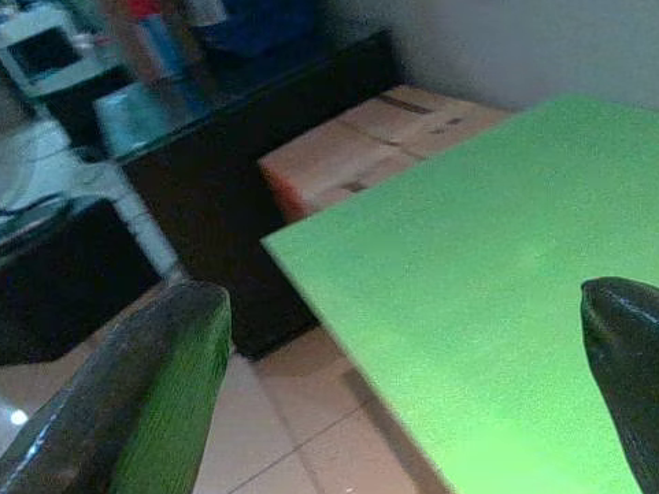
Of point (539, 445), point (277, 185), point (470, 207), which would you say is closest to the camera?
point (539, 445)

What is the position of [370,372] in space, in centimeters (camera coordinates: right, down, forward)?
(3.2, 9.7, 42.4)

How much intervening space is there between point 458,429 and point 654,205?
283 millimetres

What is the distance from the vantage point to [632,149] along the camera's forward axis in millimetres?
555

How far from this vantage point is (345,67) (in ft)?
3.07

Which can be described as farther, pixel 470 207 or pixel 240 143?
pixel 240 143

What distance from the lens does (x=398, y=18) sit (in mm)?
934

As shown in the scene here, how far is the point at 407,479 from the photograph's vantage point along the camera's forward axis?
0.87 meters

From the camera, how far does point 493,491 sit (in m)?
0.32

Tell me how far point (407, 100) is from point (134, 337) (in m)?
0.89

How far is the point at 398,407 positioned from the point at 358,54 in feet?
2.30

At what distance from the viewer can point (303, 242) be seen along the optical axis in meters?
0.60

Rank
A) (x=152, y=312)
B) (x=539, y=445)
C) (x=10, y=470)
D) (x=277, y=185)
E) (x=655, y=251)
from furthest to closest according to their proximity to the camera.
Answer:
(x=277, y=185) → (x=655, y=251) → (x=539, y=445) → (x=152, y=312) → (x=10, y=470)

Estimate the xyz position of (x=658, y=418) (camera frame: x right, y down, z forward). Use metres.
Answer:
(0.047, 0.024, 0.075)

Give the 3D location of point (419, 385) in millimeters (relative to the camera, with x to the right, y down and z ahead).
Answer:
(67, 101, 402)

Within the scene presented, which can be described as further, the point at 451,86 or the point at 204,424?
the point at 451,86

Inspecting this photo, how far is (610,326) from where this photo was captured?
88mm

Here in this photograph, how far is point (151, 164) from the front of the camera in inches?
34.63

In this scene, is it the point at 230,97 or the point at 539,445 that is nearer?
the point at 539,445

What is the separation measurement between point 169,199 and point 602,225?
663mm

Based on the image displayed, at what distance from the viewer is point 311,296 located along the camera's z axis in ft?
1.72

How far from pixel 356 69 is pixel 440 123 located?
20.5cm
